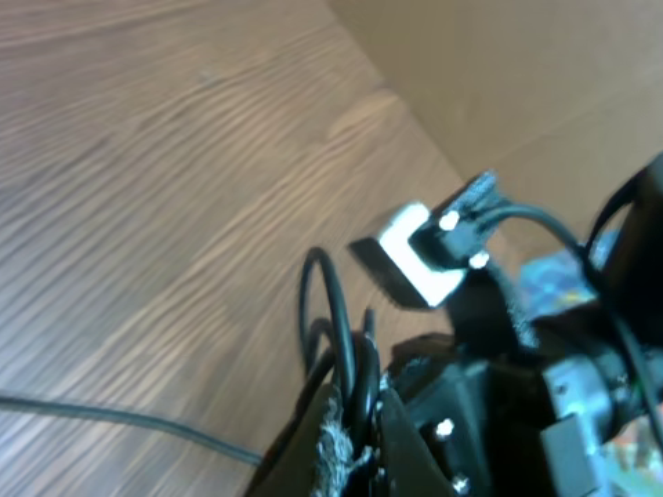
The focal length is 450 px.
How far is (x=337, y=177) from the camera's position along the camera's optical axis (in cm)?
57.3

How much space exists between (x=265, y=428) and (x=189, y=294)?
127mm

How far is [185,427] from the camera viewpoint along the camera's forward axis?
0.33 metres

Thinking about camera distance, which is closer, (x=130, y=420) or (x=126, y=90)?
(x=130, y=420)

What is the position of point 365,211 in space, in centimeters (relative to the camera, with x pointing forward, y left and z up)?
(58.2, -4.5, 4.7)

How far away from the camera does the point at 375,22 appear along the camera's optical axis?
73.6cm

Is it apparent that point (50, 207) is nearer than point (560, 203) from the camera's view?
Yes

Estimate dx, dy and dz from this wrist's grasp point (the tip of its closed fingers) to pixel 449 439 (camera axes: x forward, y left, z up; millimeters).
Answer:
(64, -36, -35)

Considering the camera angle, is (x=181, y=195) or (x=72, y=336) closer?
(x=72, y=336)

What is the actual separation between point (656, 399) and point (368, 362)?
0.17 metres

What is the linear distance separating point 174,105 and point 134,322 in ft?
0.72

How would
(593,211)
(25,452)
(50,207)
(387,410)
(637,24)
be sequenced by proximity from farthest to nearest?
(593,211) → (637,24) → (50,207) → (25,452) → (387,410)

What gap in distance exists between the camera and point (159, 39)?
469 millimetres

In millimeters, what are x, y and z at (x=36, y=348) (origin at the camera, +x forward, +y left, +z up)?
(296, 185, -63)

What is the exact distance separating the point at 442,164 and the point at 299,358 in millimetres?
500

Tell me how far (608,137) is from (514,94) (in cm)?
16.6

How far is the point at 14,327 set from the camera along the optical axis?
0.29 meters

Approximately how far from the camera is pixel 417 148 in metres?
0.76

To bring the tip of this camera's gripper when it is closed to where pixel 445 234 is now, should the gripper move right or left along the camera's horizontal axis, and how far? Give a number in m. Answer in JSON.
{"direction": "right", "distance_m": 0.036}

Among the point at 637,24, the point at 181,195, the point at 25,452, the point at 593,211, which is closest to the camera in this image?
the point at 25,452

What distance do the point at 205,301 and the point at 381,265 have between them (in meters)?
0.24

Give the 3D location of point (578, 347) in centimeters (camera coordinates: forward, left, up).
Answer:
(17.8, -10.3, -4.1)

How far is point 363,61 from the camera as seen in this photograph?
2.450 ft

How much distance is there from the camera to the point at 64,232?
33.5 cm

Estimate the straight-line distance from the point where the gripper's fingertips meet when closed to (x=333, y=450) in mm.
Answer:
24

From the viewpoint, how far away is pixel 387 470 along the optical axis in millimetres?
60

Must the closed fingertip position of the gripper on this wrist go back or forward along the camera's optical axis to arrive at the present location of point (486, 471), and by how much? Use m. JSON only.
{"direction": "forward", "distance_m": 0.064}
